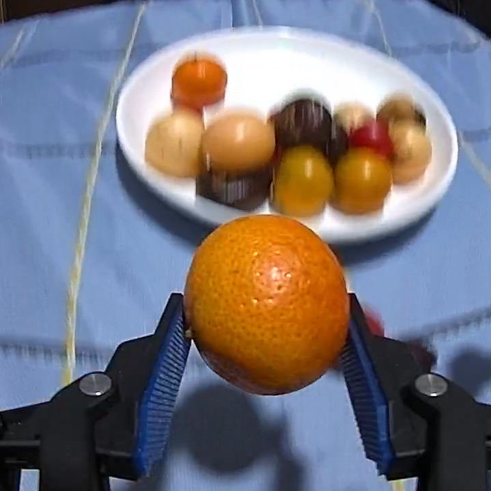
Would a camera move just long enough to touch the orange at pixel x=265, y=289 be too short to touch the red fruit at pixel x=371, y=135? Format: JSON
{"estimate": "yes"}
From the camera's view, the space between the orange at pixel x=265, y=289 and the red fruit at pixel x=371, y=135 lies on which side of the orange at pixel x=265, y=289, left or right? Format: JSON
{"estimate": "right"}
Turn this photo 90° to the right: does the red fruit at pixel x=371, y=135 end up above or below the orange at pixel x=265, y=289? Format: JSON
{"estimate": "below"}
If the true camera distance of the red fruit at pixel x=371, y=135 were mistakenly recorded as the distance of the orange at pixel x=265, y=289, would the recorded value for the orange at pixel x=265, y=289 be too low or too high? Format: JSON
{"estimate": "too high"}
